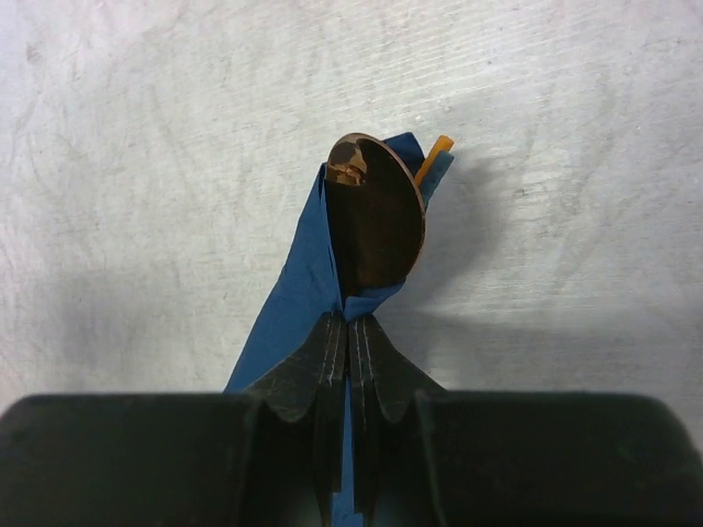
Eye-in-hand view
[request] Tell me how far into the scene the copper spoon bowl located at (x=376, y=217) sits, measured from the camera. (in cm)
[reply] 13.0 centimeters
[request] Which is nearer to us in this shot, the napkin located at (x=294, y=288) or the spot at pixel (x=278, y=124)?
[reply] The napkin located at (x=294, y=288)
[request] Which lies at the greater depth: the spot at pixel (x=695, y=224) or the spot at pixel (x=137, y=19)?
[reply] The spot at pixel (x=137, y=19)
[request] how far is the napkin located at (x=294, y=288) from the copper spoon bowl located at (x=376, y=217) in real life
(in cm)
[reply] 4.4 centimeters
